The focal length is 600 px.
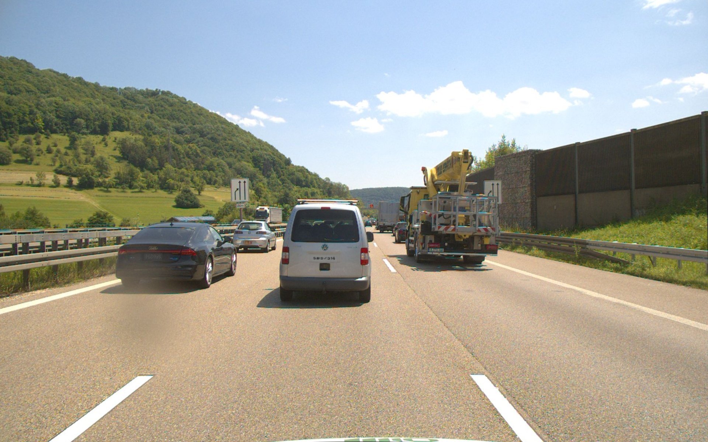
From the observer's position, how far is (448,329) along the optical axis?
335 inches

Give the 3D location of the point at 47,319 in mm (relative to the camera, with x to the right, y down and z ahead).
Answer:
(-4807, 1496, 9156)

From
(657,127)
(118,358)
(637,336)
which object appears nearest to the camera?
(118,358)

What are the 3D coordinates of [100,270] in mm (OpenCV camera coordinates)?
(-7452, 1462, 17085)

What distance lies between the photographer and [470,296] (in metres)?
12.2

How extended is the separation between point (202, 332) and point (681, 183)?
24.7 m

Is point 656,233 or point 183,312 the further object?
point 656,233

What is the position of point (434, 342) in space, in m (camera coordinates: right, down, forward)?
(0.94, 1.52, 7.58)

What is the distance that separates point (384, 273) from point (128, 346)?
10.6m

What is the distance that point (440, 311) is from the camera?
33.6ft

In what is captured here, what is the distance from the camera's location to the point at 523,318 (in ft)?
31.3

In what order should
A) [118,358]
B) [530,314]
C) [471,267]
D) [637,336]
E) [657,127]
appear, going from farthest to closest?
[657,127] → [471,267] → [530,314] → [637,336] → [118,358]

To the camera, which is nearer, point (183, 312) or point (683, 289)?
point (183, 312)

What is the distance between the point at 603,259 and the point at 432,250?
20.0ft

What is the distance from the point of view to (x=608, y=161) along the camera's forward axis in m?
31.8

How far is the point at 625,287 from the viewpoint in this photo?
1422 centimetres

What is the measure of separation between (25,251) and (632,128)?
2727 centimetres

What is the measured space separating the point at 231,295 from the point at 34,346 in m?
5.07

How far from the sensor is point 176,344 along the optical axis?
24.2 ft

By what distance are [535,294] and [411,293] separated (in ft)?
8.69

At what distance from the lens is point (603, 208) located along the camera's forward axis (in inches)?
1271

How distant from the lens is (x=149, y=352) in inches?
272

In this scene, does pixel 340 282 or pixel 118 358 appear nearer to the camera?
pixel 118 358
